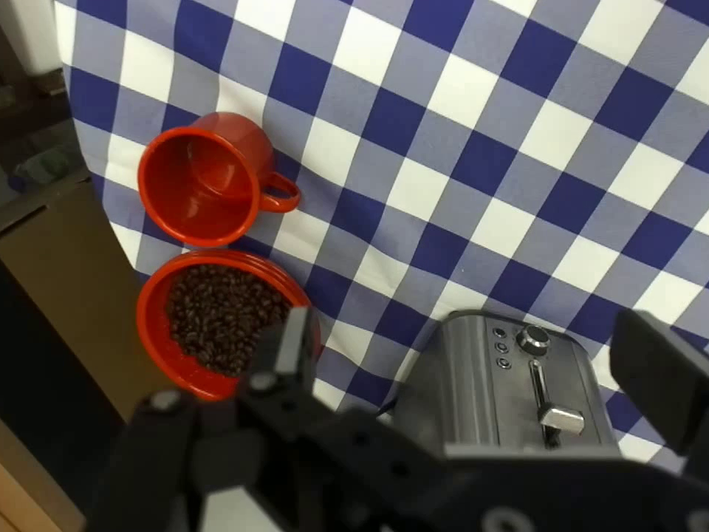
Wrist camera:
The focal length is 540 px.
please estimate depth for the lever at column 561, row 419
38.2 centimeters.

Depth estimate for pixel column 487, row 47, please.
40.1 centimeters.

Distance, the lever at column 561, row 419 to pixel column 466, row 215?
18.3 centimeters.

